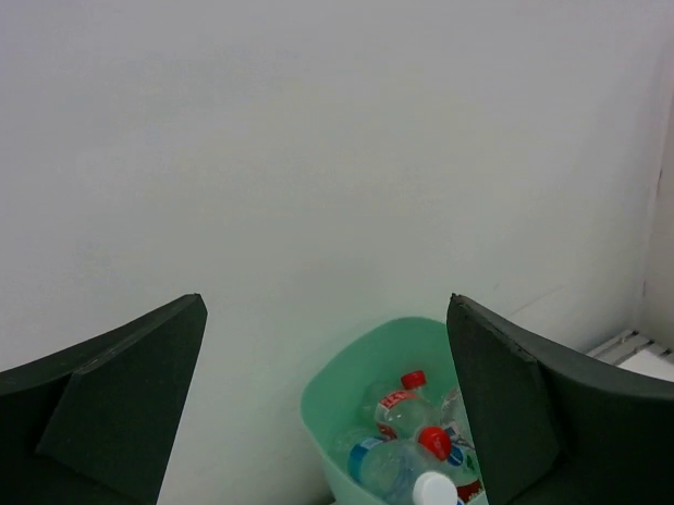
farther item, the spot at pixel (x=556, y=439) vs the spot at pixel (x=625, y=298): the spot at pixel (x=625, y=298)
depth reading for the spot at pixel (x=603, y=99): 570mm
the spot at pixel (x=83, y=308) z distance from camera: 398mm
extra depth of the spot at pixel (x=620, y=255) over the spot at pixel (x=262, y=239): 275mm
